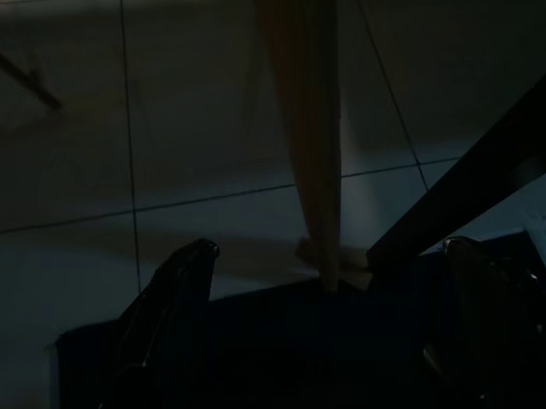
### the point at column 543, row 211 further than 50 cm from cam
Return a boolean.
true

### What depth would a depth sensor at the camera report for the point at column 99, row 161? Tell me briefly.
Depth: 80.5 cm.

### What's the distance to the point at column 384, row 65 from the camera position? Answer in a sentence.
It's 87.9 cm away.

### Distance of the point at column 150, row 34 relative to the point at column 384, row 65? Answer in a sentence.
I get 54.7 cm.

